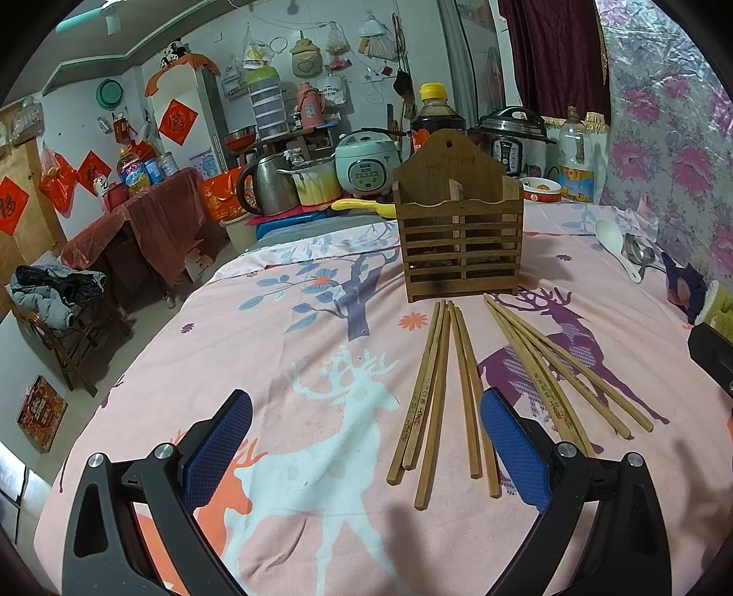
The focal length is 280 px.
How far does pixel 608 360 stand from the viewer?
19.3 centimetres

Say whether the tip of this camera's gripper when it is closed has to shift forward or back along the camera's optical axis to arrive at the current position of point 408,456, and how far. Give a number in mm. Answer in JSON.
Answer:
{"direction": "forward", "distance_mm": 42}

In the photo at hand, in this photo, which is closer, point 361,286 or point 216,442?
point 216,442

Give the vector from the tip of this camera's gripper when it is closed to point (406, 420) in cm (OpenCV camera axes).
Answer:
(2.9, 4.5, 6.8)

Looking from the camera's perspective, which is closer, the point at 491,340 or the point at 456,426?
the point at 456,426

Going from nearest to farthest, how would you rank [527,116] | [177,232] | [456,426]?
[456,426] → [527,116] → [177,232]

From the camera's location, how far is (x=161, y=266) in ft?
4.268

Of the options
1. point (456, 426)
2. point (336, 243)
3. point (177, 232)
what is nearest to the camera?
point (456, 426)

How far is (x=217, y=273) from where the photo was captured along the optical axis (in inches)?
21.32

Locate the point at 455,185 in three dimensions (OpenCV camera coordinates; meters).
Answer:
(0.096, -0.139, 0.278)

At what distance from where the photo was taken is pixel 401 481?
160 mm

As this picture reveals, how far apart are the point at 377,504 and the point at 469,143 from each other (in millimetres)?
370

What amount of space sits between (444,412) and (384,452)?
5.5 cm

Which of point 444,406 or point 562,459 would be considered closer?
point 562,459

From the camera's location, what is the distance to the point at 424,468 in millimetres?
165

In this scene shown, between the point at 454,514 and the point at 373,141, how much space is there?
90.5cm

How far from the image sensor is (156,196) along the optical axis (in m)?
1.208

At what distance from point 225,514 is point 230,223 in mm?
1949

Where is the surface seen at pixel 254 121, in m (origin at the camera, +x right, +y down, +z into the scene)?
(-0.947, -1.602, 1.837)

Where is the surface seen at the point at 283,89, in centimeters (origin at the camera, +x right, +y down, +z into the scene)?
(-67.5, -179.7, 167.1)

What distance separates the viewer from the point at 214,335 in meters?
0.340

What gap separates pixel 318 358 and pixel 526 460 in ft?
0.745

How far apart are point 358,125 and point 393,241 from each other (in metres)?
2.029

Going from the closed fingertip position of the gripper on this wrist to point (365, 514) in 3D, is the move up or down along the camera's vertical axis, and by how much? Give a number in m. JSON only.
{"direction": "down", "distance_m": 0.091}

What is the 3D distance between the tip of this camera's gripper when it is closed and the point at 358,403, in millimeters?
99

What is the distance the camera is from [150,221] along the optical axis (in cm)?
117.7

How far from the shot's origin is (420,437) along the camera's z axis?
0.186 metres
